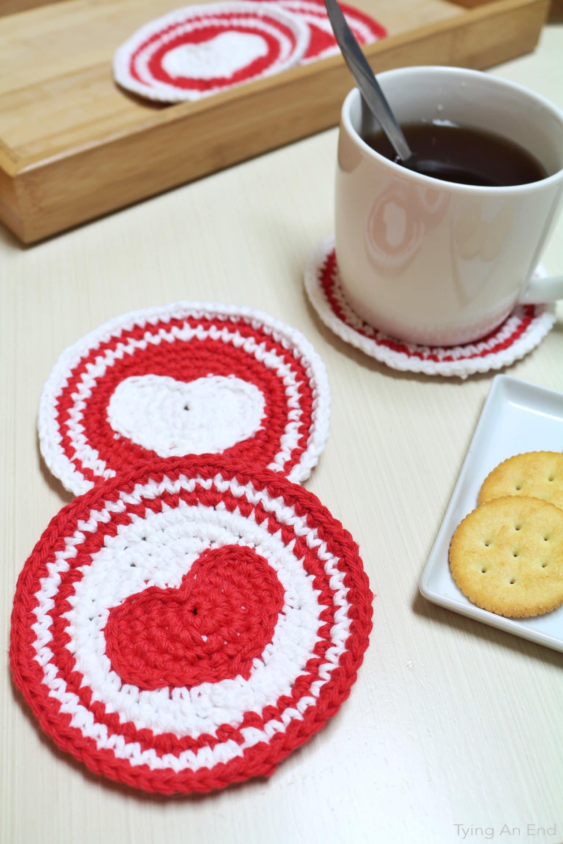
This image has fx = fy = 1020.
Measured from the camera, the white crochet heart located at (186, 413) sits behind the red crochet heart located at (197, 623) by 0.054 metres.
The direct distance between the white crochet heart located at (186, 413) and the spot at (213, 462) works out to 0.035 metres.
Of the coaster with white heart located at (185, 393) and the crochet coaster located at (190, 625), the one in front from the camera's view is the crochet coaster.
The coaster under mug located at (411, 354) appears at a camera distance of 0.433 metres.
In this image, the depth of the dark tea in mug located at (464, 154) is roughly 0.427 metres.
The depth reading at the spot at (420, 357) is 0.432 metres.
